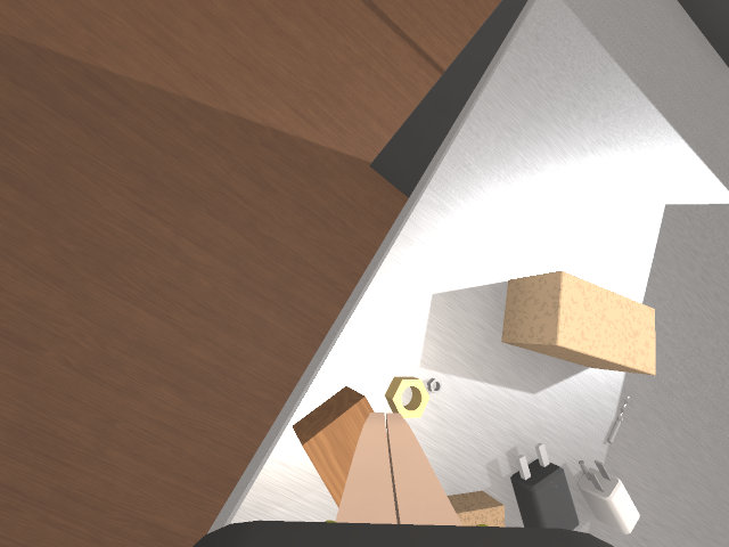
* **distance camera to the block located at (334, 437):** 17.5 centimetres.
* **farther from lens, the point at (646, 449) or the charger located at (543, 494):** The point at (646, 449).
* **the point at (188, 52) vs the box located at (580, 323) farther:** The point at (188, 52).
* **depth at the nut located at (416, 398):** 22.9 centimetres.
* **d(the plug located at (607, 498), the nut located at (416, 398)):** 18.5 centimetres.
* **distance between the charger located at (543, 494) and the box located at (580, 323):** 13.1 centimetres.
